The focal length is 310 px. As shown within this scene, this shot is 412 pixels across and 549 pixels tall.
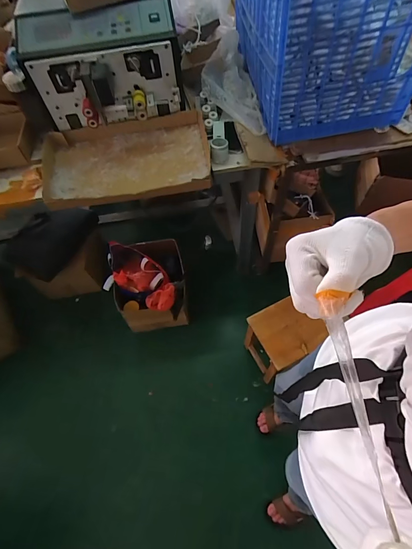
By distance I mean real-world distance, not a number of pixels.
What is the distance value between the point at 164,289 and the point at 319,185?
716 mm

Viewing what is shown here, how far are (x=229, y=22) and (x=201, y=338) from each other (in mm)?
1253

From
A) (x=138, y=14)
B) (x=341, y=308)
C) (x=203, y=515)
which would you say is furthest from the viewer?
(x=203, y=515)

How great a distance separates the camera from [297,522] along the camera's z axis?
1.027 meters

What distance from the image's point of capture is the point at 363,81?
0.826m

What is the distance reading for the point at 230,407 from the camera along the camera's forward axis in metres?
1.254

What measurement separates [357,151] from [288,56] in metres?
0.369

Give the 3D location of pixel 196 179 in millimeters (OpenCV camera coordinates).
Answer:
(-27, -274, 889)

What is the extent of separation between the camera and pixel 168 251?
1361 mm

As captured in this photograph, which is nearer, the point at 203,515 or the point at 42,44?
the point at 42,44

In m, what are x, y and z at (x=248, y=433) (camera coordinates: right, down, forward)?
(0.163, 0.616, 1.200)

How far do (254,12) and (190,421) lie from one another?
1.369 metres

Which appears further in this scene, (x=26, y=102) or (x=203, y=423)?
(x=203, y=423)

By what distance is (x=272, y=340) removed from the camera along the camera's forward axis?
1021 millimetres

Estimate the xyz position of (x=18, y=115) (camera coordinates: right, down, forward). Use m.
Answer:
(-0.613, -0.519, 1.011)

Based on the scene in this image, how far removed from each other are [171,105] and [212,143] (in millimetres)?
167

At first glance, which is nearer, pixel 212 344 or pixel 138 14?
pixel 138 14

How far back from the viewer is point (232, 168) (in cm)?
95.1

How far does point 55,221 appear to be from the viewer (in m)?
1.330

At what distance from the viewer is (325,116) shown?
0.901 m

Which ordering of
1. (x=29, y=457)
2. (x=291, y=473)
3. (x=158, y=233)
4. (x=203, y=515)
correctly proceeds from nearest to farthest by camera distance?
(x=291, y=473), (x=203, y=515), (x=29, y=457), (x=158, y=233)

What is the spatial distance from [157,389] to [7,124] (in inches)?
43.78

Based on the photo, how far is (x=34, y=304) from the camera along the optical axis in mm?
1317
